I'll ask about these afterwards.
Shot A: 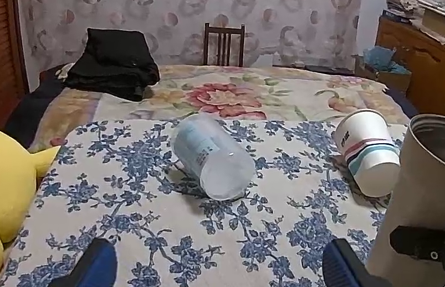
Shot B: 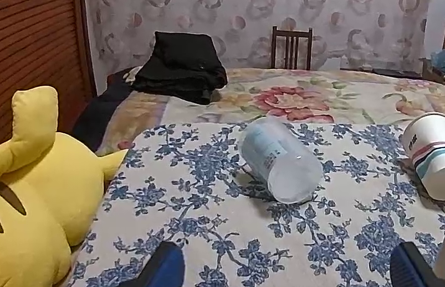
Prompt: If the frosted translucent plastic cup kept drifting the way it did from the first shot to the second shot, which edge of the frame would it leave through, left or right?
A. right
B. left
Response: A

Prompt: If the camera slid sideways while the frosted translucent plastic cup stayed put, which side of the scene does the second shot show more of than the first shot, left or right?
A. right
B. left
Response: B

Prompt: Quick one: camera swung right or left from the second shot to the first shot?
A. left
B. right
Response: B

